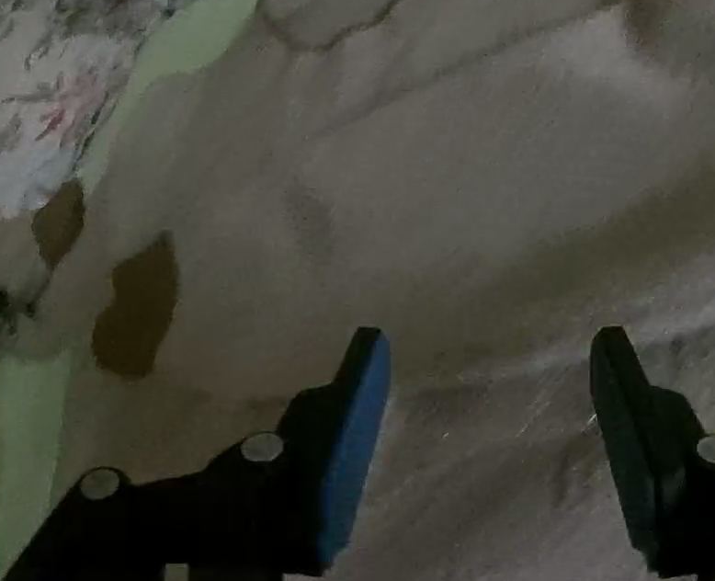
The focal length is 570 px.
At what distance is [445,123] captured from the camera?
234 millimetres

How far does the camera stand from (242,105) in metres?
0.346

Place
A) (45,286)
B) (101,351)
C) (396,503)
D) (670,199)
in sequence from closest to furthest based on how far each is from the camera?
(670,199) < (396,503) < (101,351) < (45,286)

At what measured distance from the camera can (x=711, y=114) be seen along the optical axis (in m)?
0.160

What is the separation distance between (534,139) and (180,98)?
29.2cm

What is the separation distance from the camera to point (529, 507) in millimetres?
158

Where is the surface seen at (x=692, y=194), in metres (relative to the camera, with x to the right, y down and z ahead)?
(0.105, -0.028, 0.156)

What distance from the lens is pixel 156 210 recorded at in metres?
0.340

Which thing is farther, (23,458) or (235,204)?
(23,458)

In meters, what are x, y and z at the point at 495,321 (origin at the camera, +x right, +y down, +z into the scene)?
(0.045, 0.011, 0.185)

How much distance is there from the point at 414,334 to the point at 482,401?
0.036 meters

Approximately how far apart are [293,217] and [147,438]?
0.472ft

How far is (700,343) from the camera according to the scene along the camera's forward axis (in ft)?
0.461

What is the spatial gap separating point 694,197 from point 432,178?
0.352ft

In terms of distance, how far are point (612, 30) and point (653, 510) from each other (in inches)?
7.67

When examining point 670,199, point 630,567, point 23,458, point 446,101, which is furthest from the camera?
point 23,458

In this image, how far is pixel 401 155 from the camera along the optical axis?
0.244 metres

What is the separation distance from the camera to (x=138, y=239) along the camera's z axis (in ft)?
1.141

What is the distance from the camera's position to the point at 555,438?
160mm

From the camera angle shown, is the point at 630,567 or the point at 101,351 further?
the point at 101,351

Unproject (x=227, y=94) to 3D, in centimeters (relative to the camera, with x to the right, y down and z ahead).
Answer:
(-9.2, -12.8, 36.4)

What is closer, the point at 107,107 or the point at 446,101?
the point at 446,101

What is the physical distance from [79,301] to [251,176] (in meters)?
0.239
